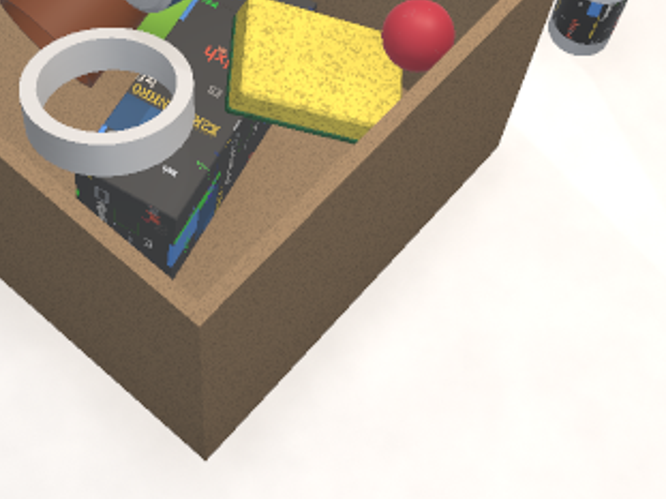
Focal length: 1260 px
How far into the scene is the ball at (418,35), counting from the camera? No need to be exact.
About 71 cm from the camera.
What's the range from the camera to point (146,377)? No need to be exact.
Estimated at 72 cm.
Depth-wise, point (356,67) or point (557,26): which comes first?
It looks like point (356,67) is nearer.
